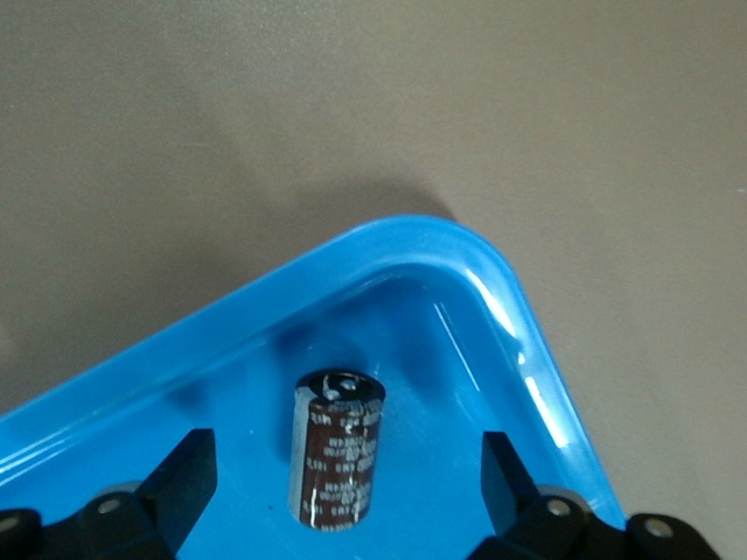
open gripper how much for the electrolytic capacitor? 27 mm.
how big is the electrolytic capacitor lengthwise 52 mm.
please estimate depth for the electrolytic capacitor 141 mm.
